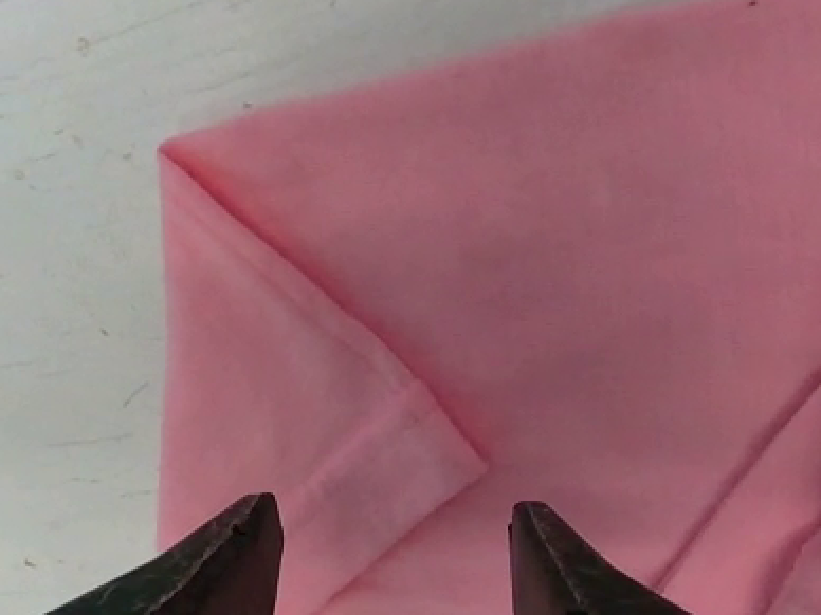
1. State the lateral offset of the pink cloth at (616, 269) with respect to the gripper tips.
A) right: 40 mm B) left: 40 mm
A) right: 40 mm
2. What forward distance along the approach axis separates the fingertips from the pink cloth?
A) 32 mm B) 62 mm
A) 32 mm
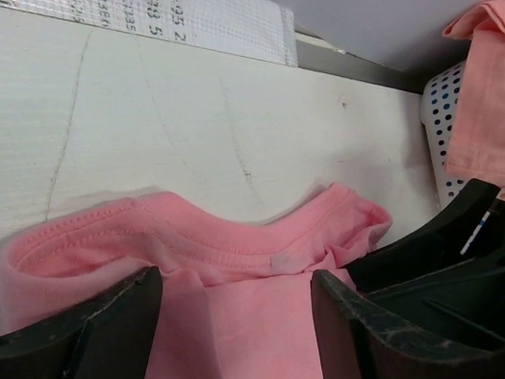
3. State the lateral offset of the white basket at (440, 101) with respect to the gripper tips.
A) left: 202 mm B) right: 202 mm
B) right: 202 mm
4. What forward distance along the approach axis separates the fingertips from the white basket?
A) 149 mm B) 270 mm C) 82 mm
B) 270 mm
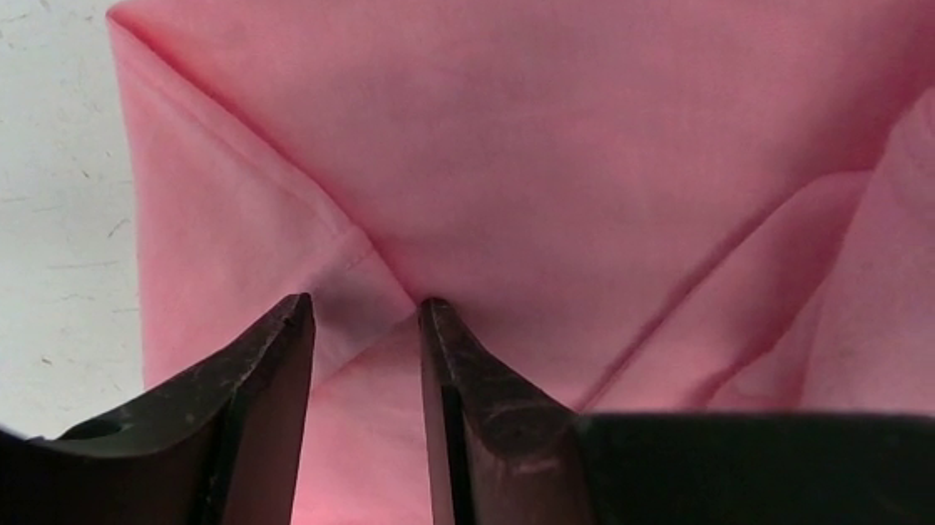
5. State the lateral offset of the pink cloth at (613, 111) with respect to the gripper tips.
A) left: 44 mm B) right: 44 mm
B) right: 44 mm
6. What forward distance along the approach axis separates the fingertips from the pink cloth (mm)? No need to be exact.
7 mm
